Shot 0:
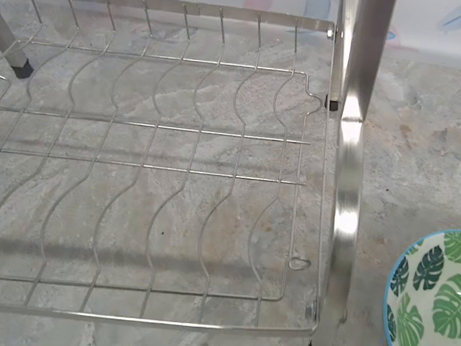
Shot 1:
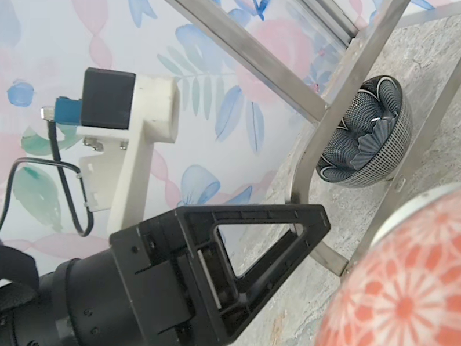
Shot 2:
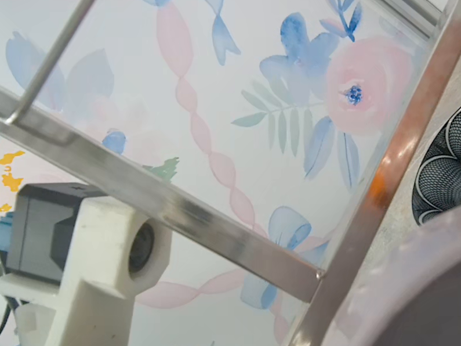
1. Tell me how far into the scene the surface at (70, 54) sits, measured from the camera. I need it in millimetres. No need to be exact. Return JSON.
{"value_mm": 538}
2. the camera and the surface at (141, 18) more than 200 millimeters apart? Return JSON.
{"value": true}
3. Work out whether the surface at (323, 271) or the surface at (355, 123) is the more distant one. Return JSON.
{"value": "surface at (355, 123)"}
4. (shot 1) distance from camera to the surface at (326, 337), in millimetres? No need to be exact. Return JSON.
{"value_mm": 74}
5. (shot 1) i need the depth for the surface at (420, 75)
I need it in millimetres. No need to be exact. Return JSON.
{"value_mm": 415}
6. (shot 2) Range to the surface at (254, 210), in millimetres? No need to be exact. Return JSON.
{"value_mm": 558}
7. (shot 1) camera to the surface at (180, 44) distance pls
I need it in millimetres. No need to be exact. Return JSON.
{"value_mm": 617}
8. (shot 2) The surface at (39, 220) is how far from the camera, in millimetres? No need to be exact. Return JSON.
{"value_mm": 151}
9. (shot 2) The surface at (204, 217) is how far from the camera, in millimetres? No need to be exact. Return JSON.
{"value_mm": 142}
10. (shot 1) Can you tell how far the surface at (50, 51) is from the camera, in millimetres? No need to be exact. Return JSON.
{"value_mm": 570}
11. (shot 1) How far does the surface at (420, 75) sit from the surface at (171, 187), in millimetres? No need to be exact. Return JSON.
{"value_mm": 397}
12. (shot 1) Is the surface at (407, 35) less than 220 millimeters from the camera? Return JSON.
{"value": false}
